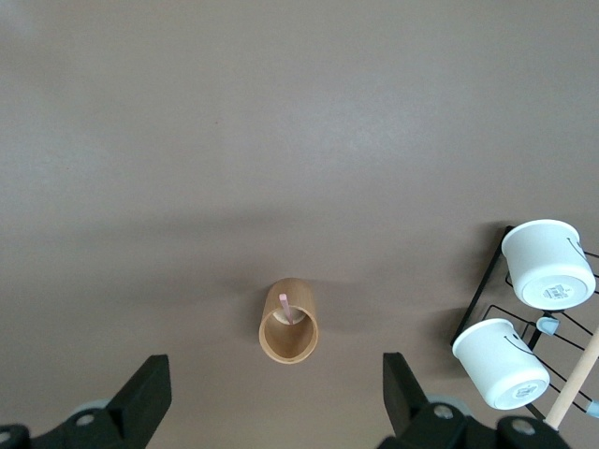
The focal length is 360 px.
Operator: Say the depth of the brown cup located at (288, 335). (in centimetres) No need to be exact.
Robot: 55 centimetres.
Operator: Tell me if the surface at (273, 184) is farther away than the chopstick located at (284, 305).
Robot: Yes.
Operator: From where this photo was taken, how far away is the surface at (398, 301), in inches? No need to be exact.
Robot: 24 inches.
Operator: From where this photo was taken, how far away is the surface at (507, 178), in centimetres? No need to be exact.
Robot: 57 centimetres.
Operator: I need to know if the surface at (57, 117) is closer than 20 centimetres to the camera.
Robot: No.
